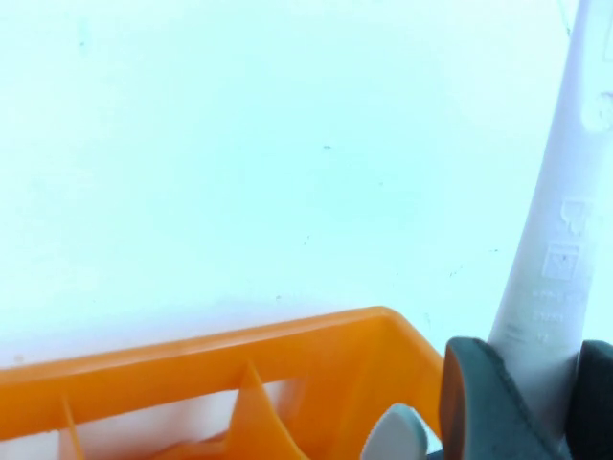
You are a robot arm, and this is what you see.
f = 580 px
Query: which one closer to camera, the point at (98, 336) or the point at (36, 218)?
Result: The point at (36, 218).
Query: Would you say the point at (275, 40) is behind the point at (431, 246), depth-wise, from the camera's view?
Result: Nope.
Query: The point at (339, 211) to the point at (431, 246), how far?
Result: 7 cm.
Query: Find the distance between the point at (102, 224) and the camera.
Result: 21 cm.
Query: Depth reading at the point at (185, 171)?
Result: 22 cm.
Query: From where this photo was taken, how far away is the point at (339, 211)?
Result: 26 cm.
